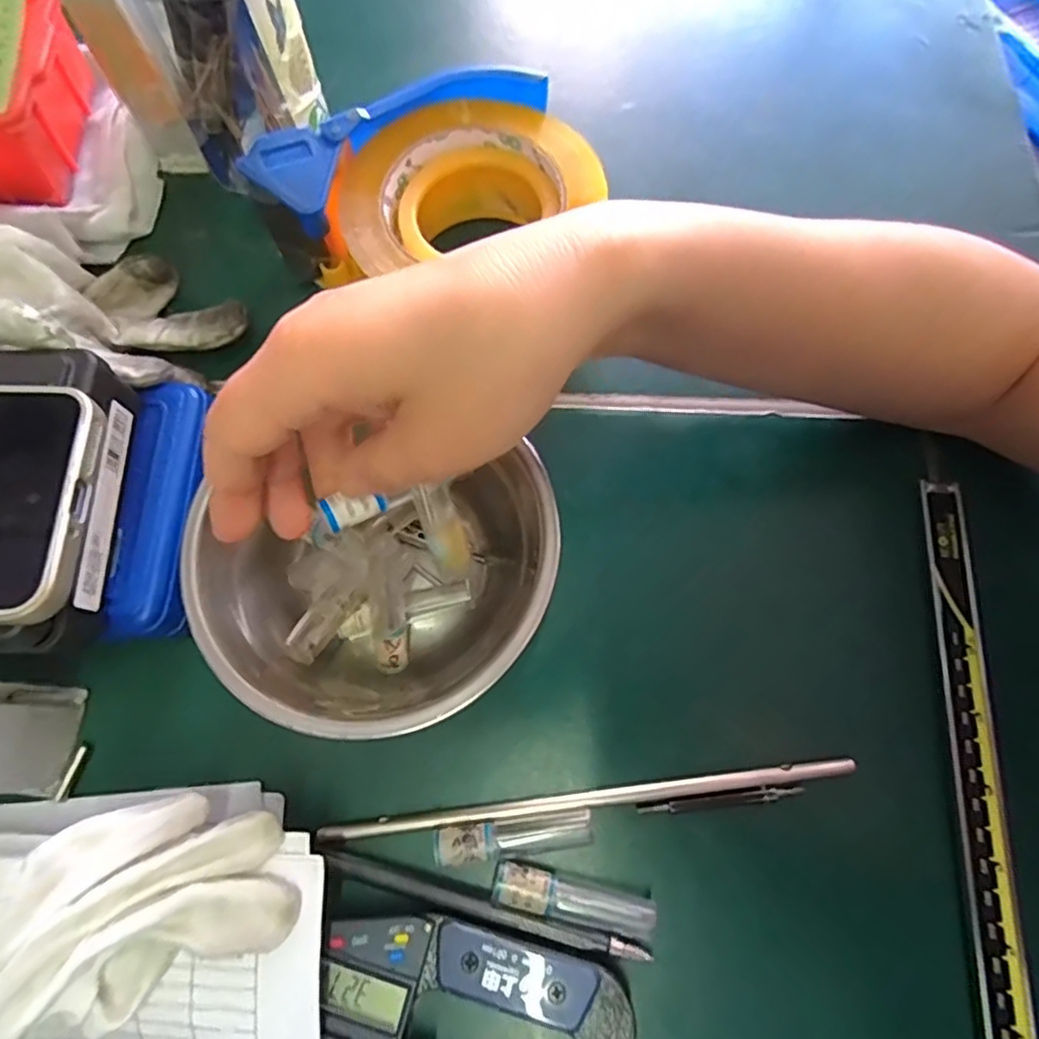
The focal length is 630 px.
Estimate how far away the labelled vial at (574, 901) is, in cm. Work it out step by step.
Opposite edges: (493, 879), (657, 921)
True size ≈ 6.0 cm
Size in the image = √((657 − 493)² + (921 − 879)²) = 169 px
Depth = focal length × true size / size in the image = 630 × 6.0 / 169 = 22.4 cm
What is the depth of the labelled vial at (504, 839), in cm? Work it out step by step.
Opposite edges: (434, 850), (591, 829)
True size ≈ 5.8 cm
Size in the image = √((591 − 434)² + (850 − 829)²) = 158 px
Depth = focal length × true size / size in the image = 630 × 5.8 / 158 = 23.1 cm
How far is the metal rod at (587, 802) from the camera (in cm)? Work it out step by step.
Opposite edges: (316, 840), (856, 768)
True size ≈ 20.5 cm
Size in the image = √((856 − 316)² + (840 − 768)²) = 545 px
Depth = focal length × true size / size in the image = 630 × 20.5 / 545 = 23.7 cm
